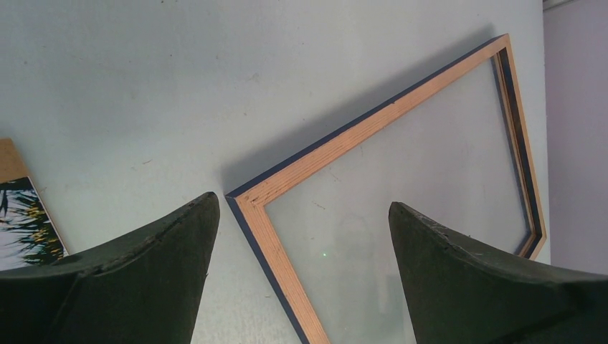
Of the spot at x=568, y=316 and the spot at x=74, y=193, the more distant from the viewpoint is the spot at x=74, y=193.
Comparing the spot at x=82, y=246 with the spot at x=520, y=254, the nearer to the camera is the spot at x=82, y=246.
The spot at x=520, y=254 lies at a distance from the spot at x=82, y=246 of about 552 mm.
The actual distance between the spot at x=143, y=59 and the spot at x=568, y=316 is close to 204 mm.
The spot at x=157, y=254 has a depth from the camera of 90 mm.
